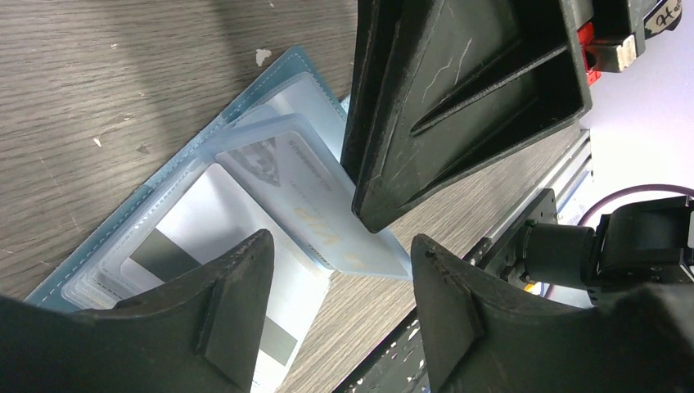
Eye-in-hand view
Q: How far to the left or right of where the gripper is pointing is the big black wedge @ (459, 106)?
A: Probably 0.036 m to the right.
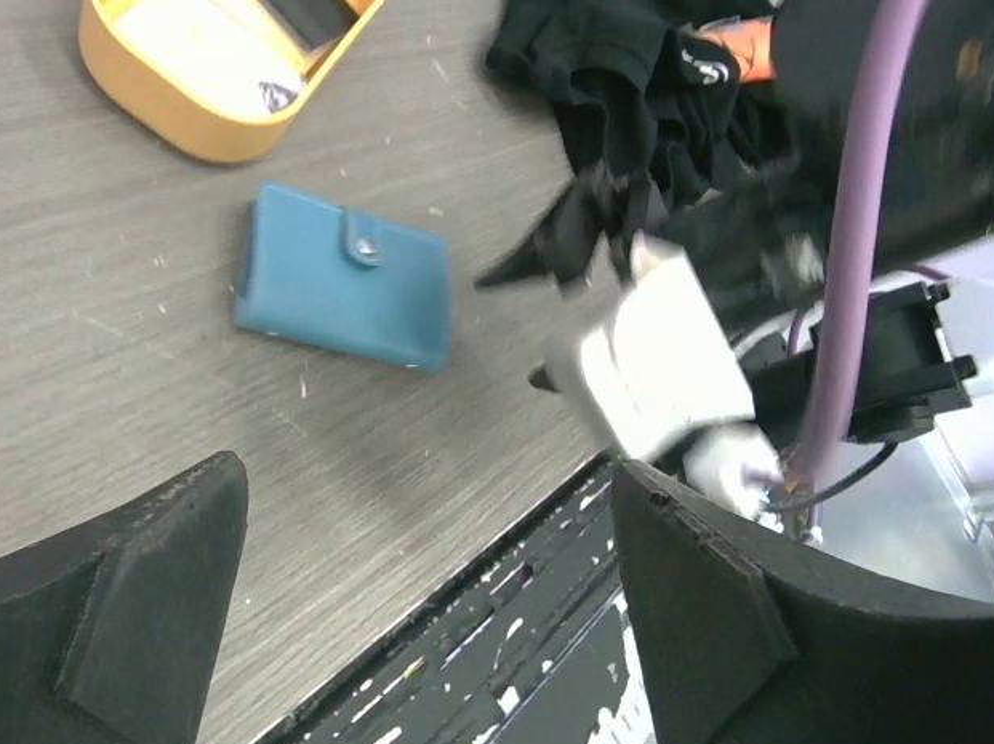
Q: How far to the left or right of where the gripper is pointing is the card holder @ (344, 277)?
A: Probably 0.042 m to the left.
